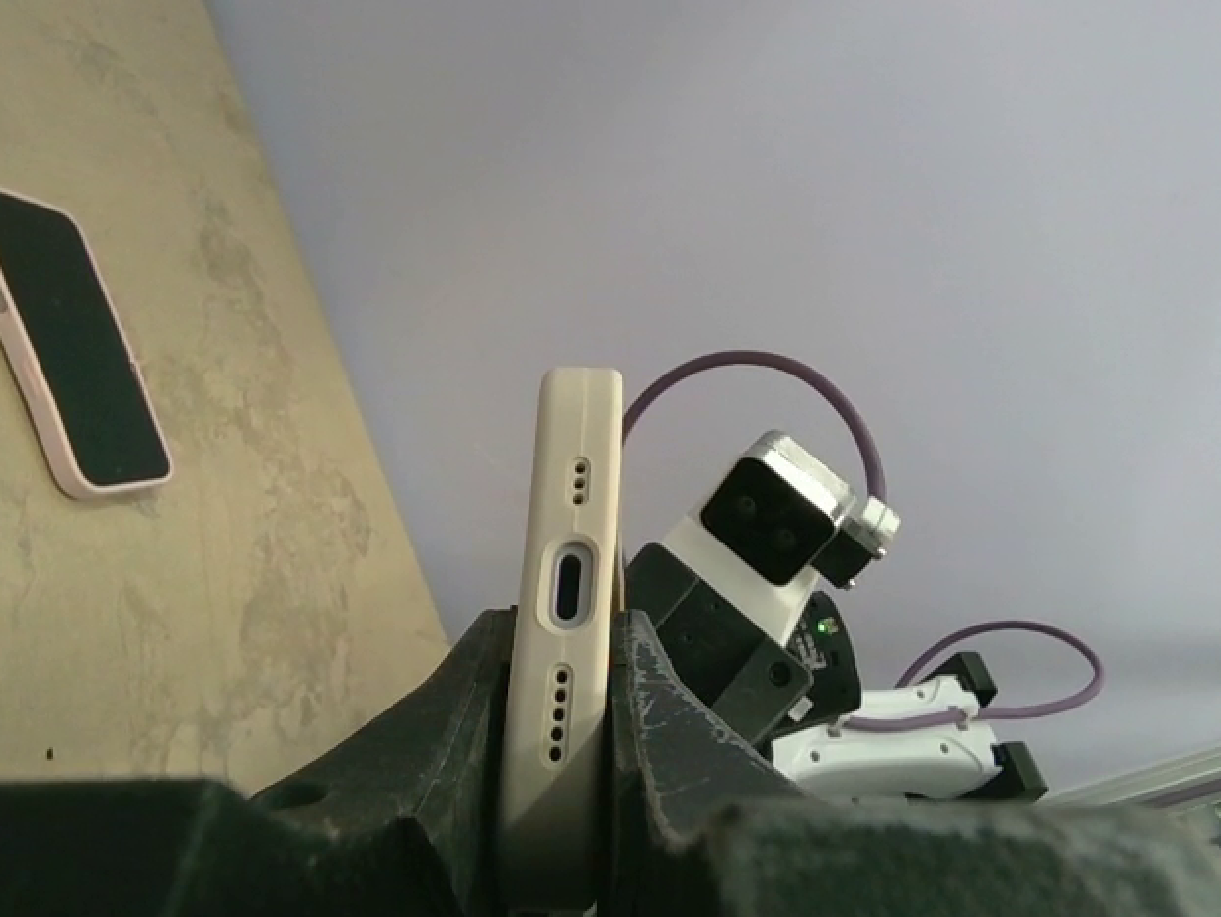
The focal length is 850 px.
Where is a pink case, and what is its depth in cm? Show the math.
Location: (60, 336)
Endpoints: (3, 188), (124, 492)
Apparent size = √((124 - 3)² + (492 - 188)²) = 327 px
Physical size ≈ 15.2 cm
Distance = focal length × physical size / apparent size = 850 × 15.2 / 327 = 39.5 cm
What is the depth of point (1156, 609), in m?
0.778
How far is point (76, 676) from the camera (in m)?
0.352
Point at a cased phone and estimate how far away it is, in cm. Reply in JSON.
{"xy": [575, 497], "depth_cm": 11.4}
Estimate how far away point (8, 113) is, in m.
0.433
